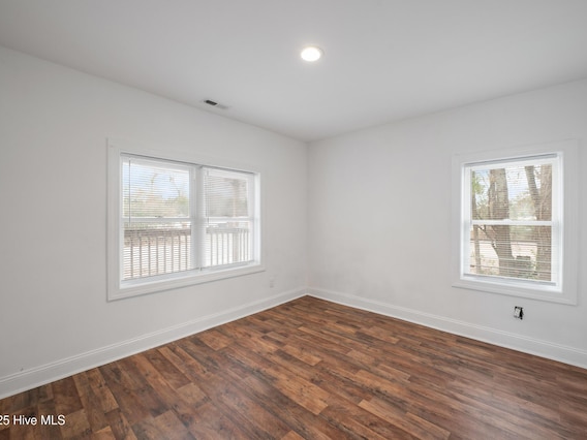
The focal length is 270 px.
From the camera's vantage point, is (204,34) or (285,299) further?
(285,299)

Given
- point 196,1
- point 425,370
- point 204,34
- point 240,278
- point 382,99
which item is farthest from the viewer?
point 240,278

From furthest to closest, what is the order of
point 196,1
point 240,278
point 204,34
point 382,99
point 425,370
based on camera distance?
1. point 240,278
2. point 382,99
3. point 425,370
4. point 204,34
5. point 196,1

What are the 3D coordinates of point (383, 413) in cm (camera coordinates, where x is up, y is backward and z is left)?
(-134, -186, -63)

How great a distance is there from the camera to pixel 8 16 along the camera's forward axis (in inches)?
72.1

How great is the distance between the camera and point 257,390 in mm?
2146

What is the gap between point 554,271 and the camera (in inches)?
104

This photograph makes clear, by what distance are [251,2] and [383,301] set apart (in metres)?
3.59

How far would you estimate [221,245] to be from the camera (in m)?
3.69

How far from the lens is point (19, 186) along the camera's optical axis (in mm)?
2229

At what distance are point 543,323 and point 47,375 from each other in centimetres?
450

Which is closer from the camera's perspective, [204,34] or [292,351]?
[204,34]

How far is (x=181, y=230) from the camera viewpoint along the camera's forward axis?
3304mm

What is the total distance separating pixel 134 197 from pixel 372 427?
9.57ft

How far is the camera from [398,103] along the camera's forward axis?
3.06m

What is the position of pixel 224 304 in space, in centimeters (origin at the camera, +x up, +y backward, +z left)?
(-110, -356, 88)

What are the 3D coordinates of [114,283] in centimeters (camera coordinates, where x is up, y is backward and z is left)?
(-61, -265, 170)

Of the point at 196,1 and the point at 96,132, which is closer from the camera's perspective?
the point at 196,1

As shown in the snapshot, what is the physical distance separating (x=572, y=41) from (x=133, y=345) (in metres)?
4.52

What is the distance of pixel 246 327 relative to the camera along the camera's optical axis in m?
3.34

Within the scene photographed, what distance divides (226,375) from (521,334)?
2.93m

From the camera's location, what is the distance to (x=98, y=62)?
2.36 meters

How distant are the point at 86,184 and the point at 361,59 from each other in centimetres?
265
